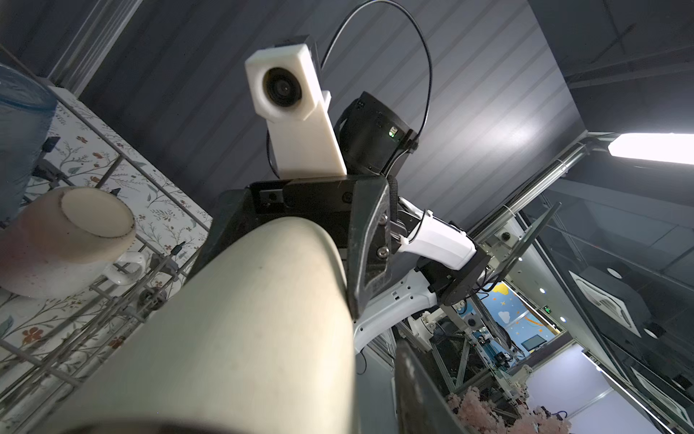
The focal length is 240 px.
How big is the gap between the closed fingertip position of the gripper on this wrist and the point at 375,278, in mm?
58

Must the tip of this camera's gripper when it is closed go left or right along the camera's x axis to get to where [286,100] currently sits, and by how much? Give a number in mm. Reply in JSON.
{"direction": "left", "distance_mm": 34}

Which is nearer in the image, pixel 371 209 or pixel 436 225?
pixel 371 209

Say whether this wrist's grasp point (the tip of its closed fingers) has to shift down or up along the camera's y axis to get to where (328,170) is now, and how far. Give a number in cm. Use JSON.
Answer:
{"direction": "up", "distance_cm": 8.2}

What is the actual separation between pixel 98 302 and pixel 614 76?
338.8 centimetres

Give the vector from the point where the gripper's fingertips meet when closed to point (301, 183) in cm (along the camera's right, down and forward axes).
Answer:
(-3.0, -7.2, 6.9)

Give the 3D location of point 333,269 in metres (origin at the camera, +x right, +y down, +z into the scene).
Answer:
(-0.006, 0.023, 0.113)

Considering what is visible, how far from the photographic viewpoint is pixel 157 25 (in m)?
0.56

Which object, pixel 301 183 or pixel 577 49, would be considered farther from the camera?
pixel 577 49

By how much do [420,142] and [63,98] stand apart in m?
0.83

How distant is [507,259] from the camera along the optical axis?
61.8 cm

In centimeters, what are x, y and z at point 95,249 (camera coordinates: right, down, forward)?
(-26.3, 3.1, 25.4)

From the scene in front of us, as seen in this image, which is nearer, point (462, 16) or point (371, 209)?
point (371, 209)

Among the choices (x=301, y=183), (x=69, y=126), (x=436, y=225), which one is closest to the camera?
(x=301, y=183)

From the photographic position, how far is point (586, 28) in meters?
2.12

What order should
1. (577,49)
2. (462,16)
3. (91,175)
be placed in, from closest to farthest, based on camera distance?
1. (91,175)
2. (462,16)
3. (577,49)

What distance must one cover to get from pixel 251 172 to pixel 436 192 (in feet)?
1.76

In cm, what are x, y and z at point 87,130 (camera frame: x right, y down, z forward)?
(-55.4, -17.3, 51.6)

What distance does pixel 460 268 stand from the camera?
0.42 metres

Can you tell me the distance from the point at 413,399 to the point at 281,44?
158mm

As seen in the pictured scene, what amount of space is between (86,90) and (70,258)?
0.59 metres

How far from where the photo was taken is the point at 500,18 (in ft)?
1.97

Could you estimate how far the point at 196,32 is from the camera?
0.57 m

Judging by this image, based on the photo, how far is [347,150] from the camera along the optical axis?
0.23 m

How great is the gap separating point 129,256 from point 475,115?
78.6cm

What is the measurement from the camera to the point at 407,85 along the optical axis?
633 mm

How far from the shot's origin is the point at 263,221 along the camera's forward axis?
185 millimetres
